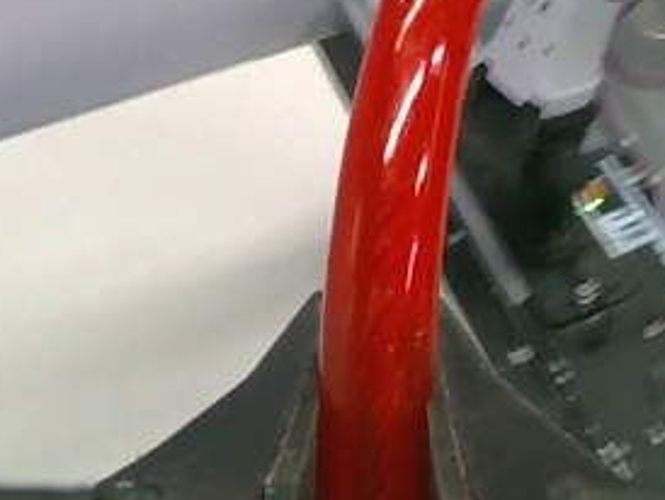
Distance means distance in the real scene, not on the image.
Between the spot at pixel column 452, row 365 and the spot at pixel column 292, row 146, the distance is six hundred ninety-two millimetres.
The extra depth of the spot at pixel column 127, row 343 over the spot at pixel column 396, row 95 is five hundred ninety-six millimetres.
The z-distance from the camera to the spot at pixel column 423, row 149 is one hundred two millimetres.
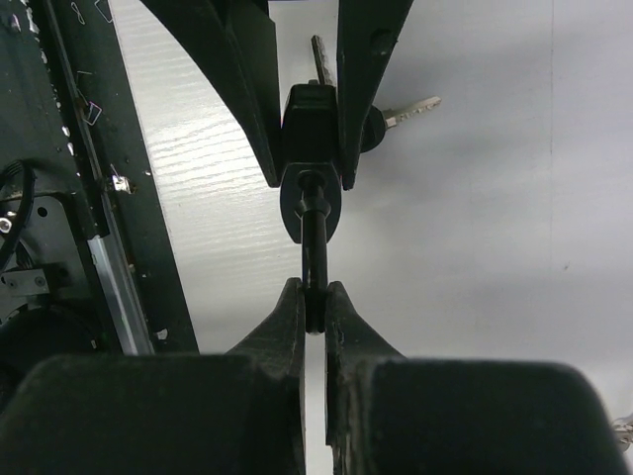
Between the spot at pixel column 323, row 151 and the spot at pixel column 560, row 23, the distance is one hundred sixty-three millimetres.
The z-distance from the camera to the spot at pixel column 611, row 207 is two hundred thirty-two millimetres.
